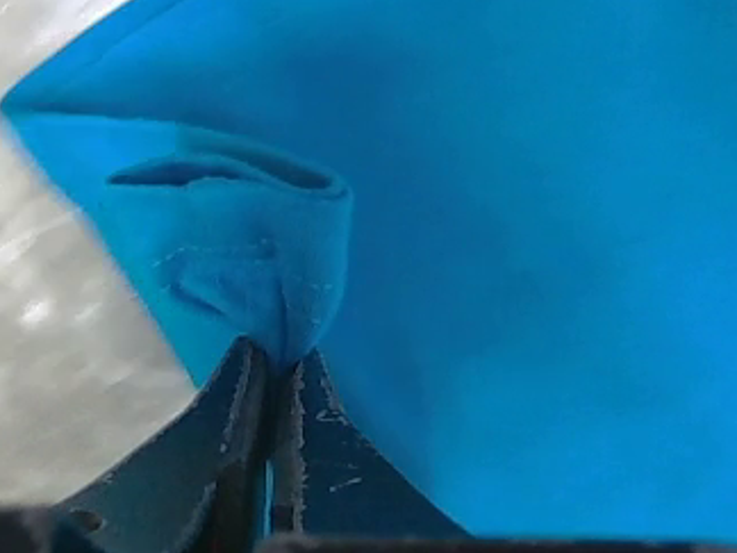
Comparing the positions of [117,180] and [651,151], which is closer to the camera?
[117,180]

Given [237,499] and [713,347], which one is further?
[713,347]

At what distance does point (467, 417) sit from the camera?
0.769 feet

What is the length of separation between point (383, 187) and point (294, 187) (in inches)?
2.03

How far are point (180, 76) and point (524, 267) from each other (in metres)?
0.09

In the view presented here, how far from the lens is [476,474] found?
9.69 inches

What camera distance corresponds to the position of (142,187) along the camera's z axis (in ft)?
0.51

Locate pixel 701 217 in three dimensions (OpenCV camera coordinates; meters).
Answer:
(0.076, -0.014, 0.206)

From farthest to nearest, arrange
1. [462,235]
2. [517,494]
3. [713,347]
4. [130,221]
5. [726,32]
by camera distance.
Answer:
[517,494]
[713,347]
[462,235]
[726,32]
[130,221]

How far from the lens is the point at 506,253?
209mm

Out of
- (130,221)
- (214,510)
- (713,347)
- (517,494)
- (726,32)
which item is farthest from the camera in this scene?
(517,494)

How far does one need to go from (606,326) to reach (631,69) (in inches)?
2.57

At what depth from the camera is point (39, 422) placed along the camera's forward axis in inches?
9.06

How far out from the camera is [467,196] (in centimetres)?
20.1

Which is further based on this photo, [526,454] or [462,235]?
[526,454]

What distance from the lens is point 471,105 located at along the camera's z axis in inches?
7.45

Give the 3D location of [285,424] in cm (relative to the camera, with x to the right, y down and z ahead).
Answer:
(-1.0, 1.8, 10.8)

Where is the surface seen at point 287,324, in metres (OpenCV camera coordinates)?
(-0.013, 0.008, 0.144)

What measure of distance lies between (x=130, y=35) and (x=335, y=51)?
0.04 meters

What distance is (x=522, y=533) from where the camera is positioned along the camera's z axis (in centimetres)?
3.4

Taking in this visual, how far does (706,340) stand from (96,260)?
0.15m

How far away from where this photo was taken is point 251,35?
179 mm

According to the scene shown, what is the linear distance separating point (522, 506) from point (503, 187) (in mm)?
100
